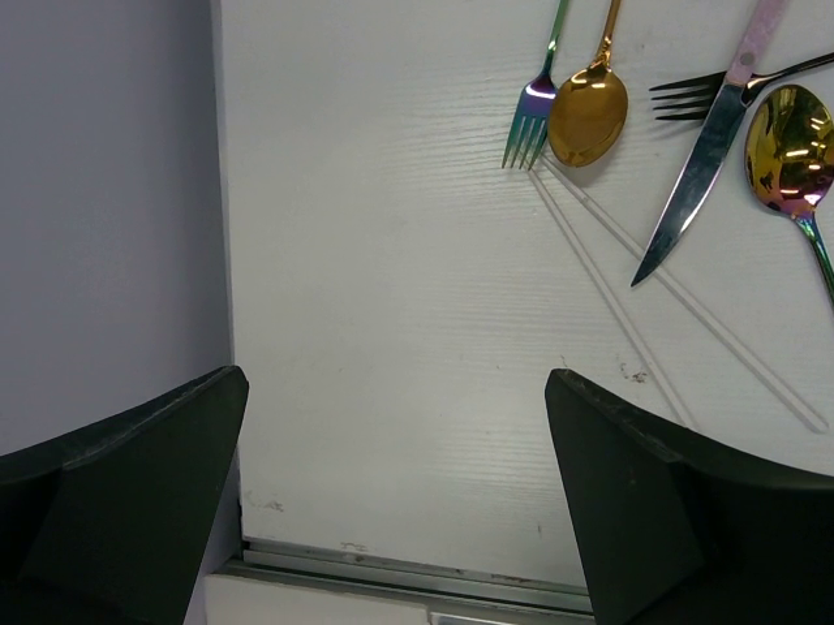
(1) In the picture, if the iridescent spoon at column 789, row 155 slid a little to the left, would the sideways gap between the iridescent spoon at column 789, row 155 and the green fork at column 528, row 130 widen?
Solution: no
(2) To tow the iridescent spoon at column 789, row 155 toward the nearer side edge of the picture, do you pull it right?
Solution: yes
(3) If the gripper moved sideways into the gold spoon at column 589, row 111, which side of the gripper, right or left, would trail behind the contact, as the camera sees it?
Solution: left
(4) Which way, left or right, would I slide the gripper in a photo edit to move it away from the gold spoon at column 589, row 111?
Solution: left
